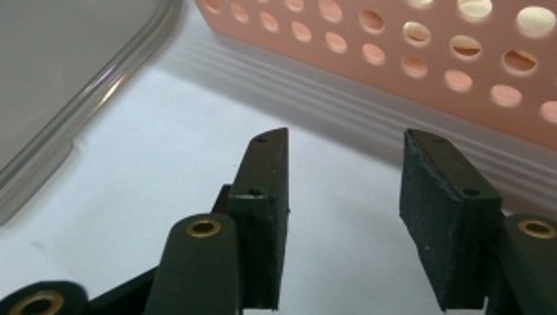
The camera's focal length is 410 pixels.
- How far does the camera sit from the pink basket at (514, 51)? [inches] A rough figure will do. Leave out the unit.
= 4
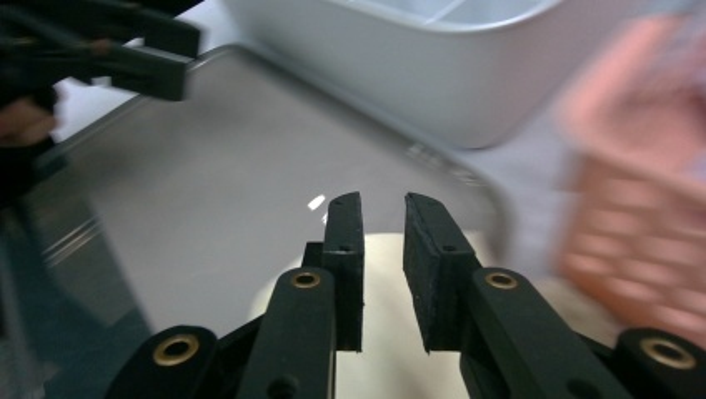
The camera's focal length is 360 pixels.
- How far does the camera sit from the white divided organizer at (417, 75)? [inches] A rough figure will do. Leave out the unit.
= 7
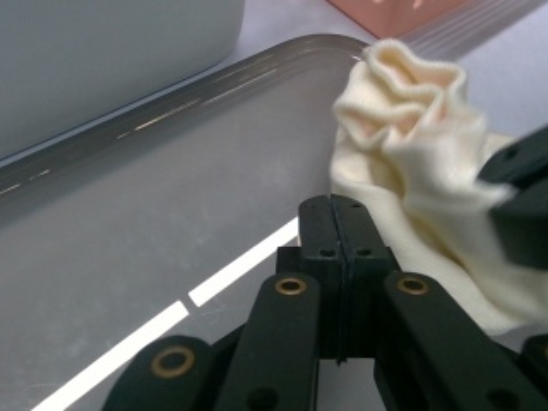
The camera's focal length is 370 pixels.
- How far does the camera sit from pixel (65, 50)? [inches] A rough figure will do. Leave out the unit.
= 4
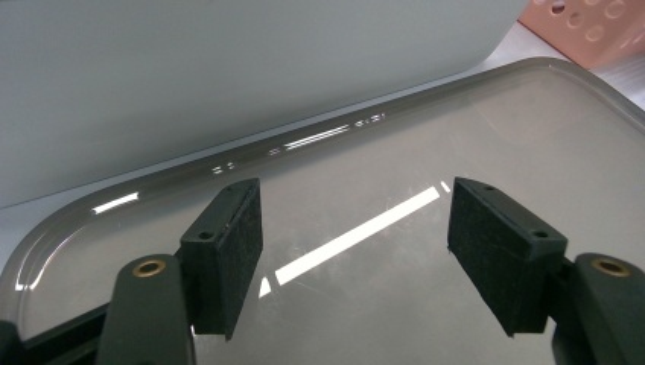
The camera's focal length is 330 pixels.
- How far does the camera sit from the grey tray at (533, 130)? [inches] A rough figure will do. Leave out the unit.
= 7
